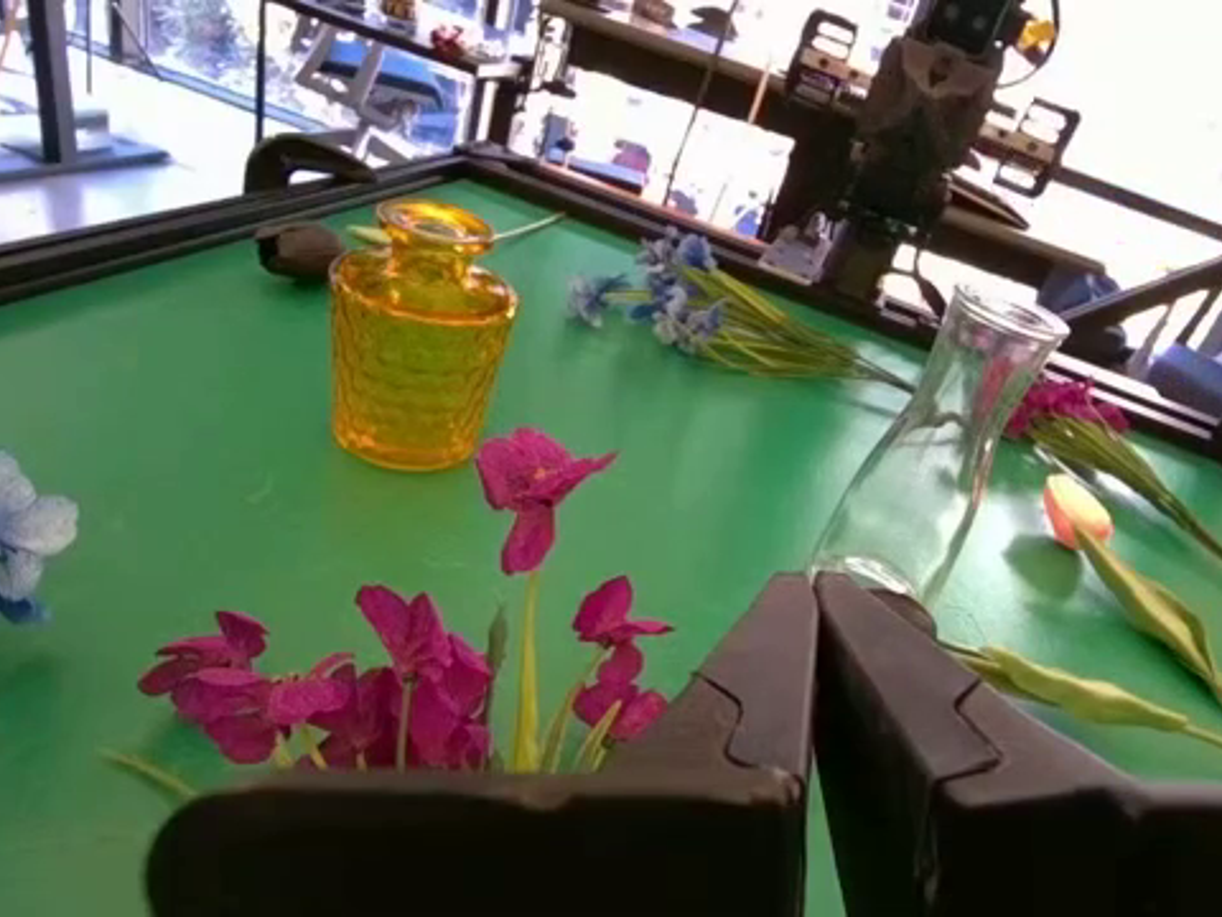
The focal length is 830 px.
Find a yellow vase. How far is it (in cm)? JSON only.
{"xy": [421, 319], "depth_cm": 31.6}
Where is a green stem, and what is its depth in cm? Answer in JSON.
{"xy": [138, 765], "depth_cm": 21.2}
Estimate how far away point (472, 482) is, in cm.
36.2
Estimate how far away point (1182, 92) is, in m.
3.010
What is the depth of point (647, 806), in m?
0.035
